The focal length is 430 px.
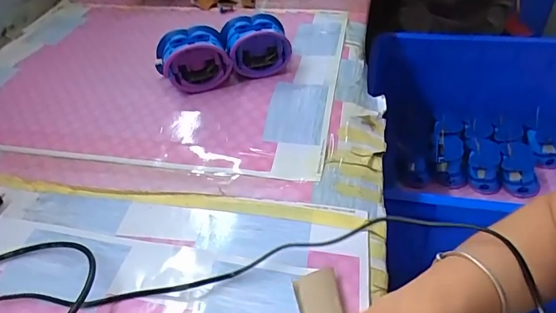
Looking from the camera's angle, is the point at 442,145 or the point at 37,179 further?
the point at 442,145

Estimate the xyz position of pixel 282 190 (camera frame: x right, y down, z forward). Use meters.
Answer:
(0.005, 0.036, 0.454)

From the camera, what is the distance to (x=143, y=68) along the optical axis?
0.615 meters

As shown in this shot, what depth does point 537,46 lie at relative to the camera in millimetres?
868

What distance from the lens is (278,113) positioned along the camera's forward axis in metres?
0.526

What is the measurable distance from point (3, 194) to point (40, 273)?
0.132 meters

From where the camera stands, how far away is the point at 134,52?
2.170ft

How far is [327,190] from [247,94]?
0.178m

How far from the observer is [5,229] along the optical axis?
438 mm

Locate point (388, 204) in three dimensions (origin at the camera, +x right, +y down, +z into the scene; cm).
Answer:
(15.1, 6.6, 59.0)

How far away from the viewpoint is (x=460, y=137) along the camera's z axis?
36.77 inches

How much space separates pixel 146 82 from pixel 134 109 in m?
0.053

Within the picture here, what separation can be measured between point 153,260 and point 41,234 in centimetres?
12.5

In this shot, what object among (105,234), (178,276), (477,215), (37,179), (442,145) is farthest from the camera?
(442,145)

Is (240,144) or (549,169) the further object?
(549,169)

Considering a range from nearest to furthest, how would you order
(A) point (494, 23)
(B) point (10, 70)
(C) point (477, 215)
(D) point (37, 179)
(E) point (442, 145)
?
(D) point (37, 179), (C) point (477, 215), (B) point (10, 70), (E) point (442, 145), (A) point (494, 23)

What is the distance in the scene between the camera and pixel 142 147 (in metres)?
0.520

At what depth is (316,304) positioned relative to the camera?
339mm

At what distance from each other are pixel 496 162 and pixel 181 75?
0.653 m

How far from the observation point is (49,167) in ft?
1.661

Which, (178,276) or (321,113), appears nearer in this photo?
(178,276)

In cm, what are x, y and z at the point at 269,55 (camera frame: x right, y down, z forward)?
(-1.1, -13.8, 59.3)

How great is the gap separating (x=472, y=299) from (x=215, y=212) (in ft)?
0.801
